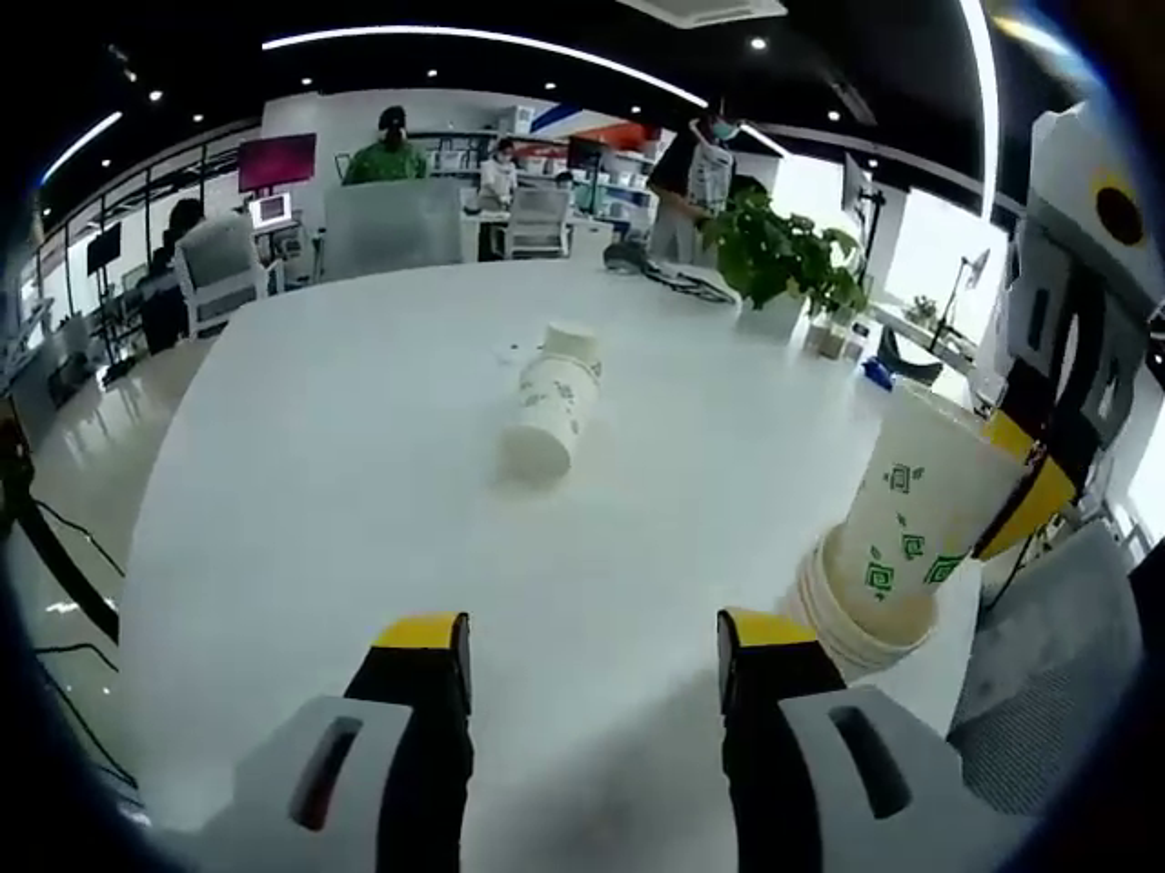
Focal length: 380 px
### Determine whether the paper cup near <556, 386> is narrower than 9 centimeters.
yes

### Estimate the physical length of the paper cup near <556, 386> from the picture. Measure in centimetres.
10.4 centimeters

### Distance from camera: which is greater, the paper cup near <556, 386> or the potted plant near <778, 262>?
the potted plant

